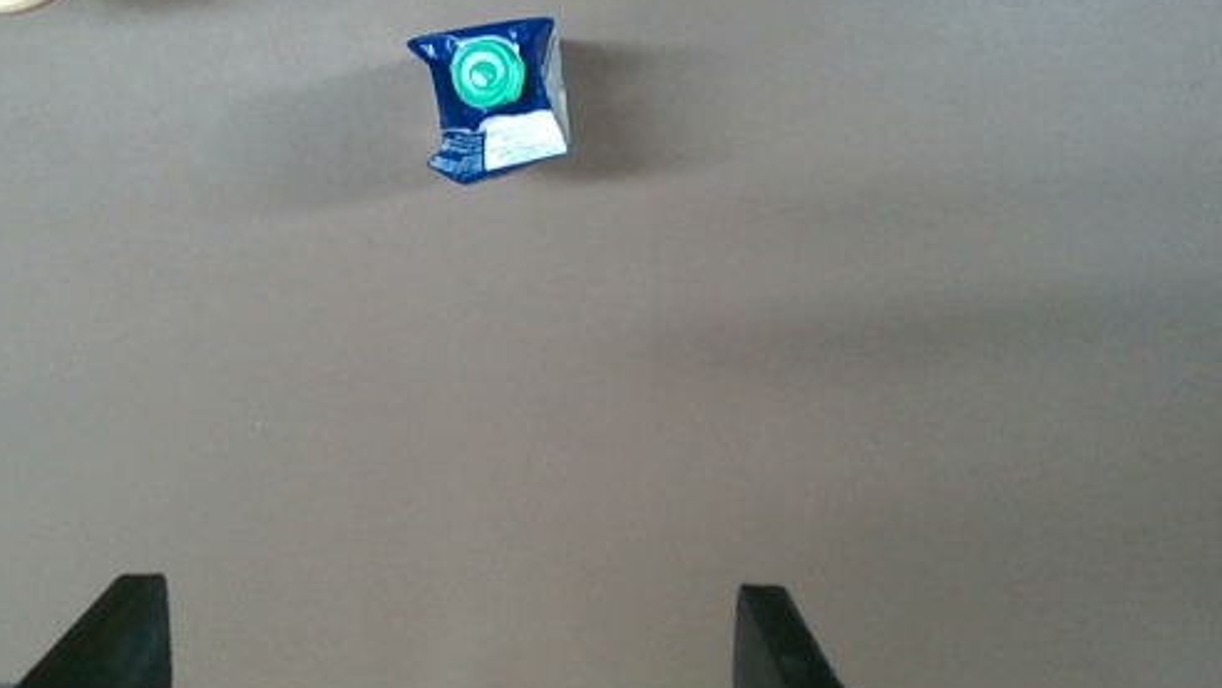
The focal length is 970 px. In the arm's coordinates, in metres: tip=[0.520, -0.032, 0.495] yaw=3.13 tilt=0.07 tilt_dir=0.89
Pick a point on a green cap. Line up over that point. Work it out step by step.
Green cap: pixel (488, 65)
Where the gripper would land: (531, 259)
Gap right in the image ≈ -0.013 m
Gap up in the image ≈ 0.117 m
Image right, in the arm's axes = (cos(yaw), sin(yaw)) = (cos(3.13), sin(3.13)) = (-1.000, 0.012)
Image up, in the arm's axes = (-sin(yaw), cos(yaw)) = (-0.012, -1.000)
Move = gap right * image right + gap up * image up = -0.013 * (-1.000, 0.012) + 0.117 * (-0.012, -1.000) = (0.012, -0.117) m
Target = tip + move = (0.520, -0.032) + (0.012, -0.117) = (0.532, -0.149) m
Length of the move = sqrt(0.012^2 + (-0.117)^2) = 0.118 m
Already lined up (within 0.02 m)? 0.118 >= 0.02, so no
